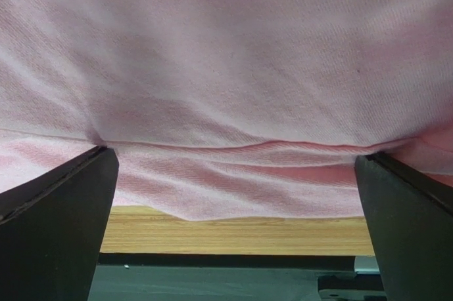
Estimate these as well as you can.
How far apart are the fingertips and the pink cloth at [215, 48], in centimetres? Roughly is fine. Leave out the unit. 5
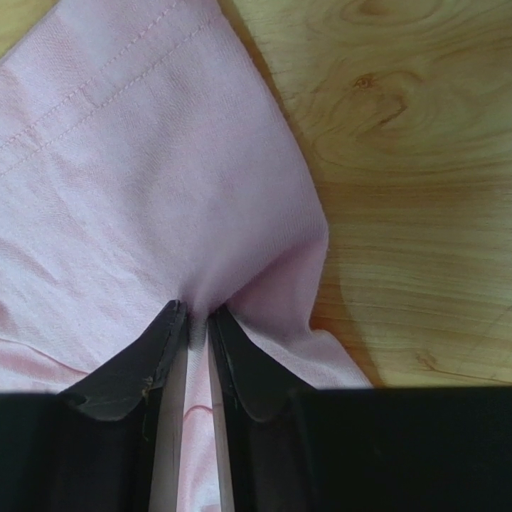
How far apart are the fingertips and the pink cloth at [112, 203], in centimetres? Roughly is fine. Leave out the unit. 4
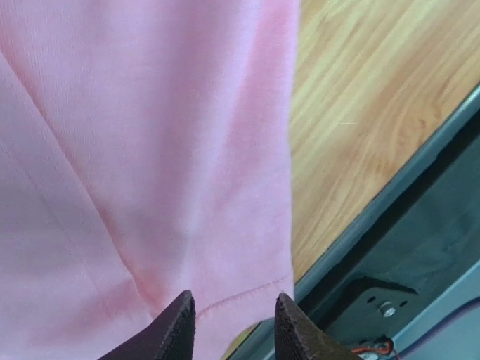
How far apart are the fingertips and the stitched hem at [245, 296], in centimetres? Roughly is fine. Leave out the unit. 8
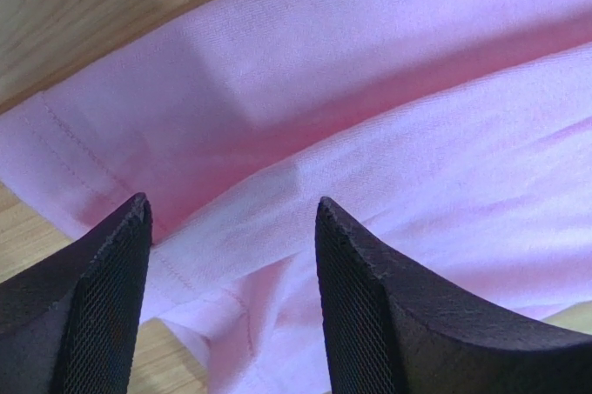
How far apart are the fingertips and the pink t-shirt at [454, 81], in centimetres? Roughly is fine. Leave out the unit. 8
